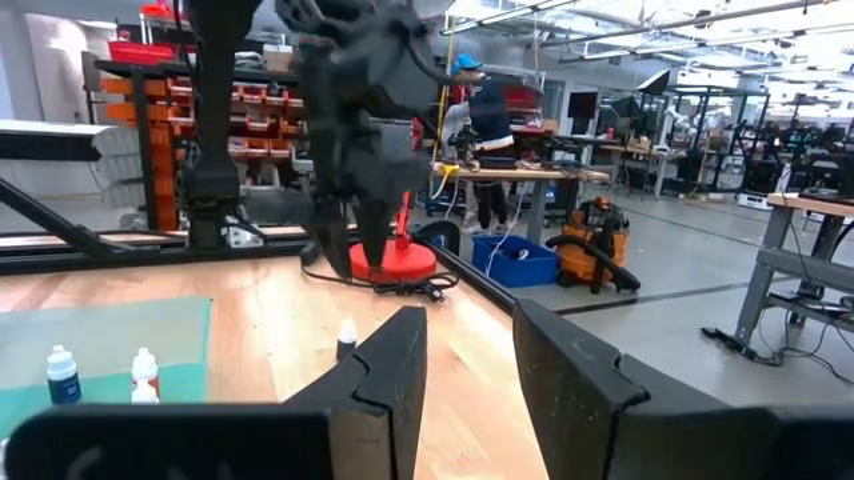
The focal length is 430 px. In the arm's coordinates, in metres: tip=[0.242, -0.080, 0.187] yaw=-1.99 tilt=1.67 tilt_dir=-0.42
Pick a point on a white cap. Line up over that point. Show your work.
White cap: at (348, 326)
Where the gripper would land: below the picture
Gap right in the picture ≈ -0.081 m
Gap up in the picture ≈ 0.299 m
Picture right, in the arm's axes = (cos(yaw), sin(yaw)) = (cos(-1.99), sin(-1.99)) = (-0.407, -0.913)
Picture up, in the arm's axes = (-sin(yaw), cos(yaw)) = (0.913, -0.407)
Move = gap right · picture right + gap up · picture up = -0.081 · (-0.407, -0.913) + 0.299 · (0.913, -0.407) = (0.306, -0.048) m
Goal = tip + move = (0.242, -0.080) + (0.306, -0.048) = (0.548, -0.128) m
Length of the move = √(0.306² + (-0.048)²) = 0.310 m
Lined up before moving (within 0.02 m)? 0.310 ≥ 0.02, so no
